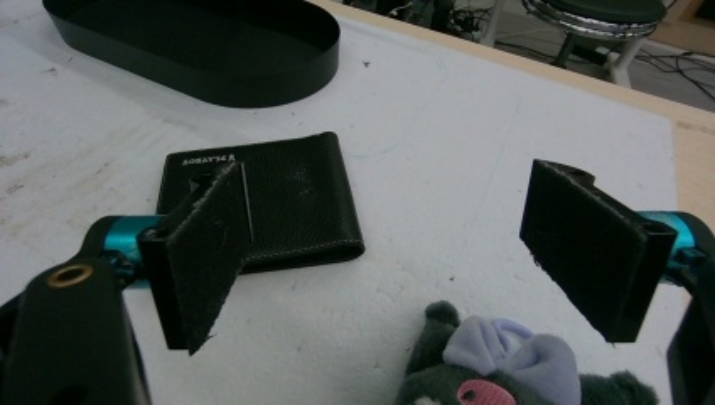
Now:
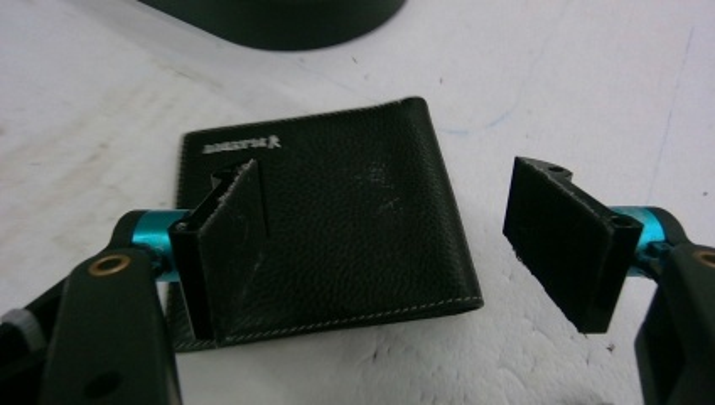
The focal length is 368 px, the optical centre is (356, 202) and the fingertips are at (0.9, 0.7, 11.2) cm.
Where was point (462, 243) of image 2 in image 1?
[352, 211]
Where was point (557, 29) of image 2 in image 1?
[433, 96]
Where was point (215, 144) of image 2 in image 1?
[190, 159]
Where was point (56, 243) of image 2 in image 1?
[67, 224]
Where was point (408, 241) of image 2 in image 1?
[316, 211]
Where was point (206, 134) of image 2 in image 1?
[184, 153]
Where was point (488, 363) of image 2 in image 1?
[370, 289]
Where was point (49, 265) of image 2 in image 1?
[61, 238]
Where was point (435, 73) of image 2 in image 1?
[348, 122]
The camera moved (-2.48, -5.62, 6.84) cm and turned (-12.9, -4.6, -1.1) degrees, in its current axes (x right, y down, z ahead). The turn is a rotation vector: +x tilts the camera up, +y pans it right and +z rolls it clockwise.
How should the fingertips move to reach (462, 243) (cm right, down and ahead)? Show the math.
In image 1: (352, 211)
Lens distortion: small
With the camera's turn undone = (352, 211) rotated by (12.9, 4.6, 1.1) degrees = (383, 127)
Disparity in y = 127 − 243 = -116 px
Pixels from centre = 127 − 202 = -75 px
Depth = (focal length × move down − pixels from centre × move ahead) ÷ disparity = (368 × (-5.62) − (-75) × 6.84) ÷ (-116) = (-2068.16 − (-513)) ÷ (-116) = -1555.16 ÷ (-116) = 13.4 cm
Right of the camera = (x − centre x) × depth ÷ focal length = (462 − 356) × 13.4 ÷ 368 = 3.9 cm
Down from the camera = (y − centre y) × depth ÷ focal length = (243 − 202) × 13.4 ÷ 368 = 1.5 cm
Offset = (right, down, depth) − fingertips = (3.9, 1.5, 13.4) − (0.9, 0.7, 11.2) = (3.0, 0.8, 2.2) cm
Would closing now pinch that exact spot? no
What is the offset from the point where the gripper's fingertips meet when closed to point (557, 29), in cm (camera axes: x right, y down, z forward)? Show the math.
In image 1: (433, 96)
Lens distortion: small
With the camera's turn undone = (433, 96) rotated by (12.9, 4.6, 1.1) degrees = (477, -3)
Disparity in x = 477 − 557 = -80 px
Pixels from centre = 477 − 356 = 121 px
Depth = (focal length × move right − pixels from centre × move ahead) ÷ disparity = (368 × (-2.48) − 121 × 6.84) ÷ (-80) = (-912.64 − 827.64) ÷ (-80) = -1740.28 ÷ (-80) = 21.8 cm
Right of the camera = (x − centre x) × depth ÷ focal length = (557 − 356) × 21.8 ÷ 368 = 11.9 cm
Down from the camera = (y − centre y) × depth ÷ focal length = (29 − 202) × 21.8 ÷ 368 = -10.2 cm
Offset = (right, down, depth) − fingertips = (11.9, -10.2, 21.8) − (0.9, 0.7, 11.2) = (11.0, -10.9, 10.6) cm
Would closing now pinch that exact spot? no
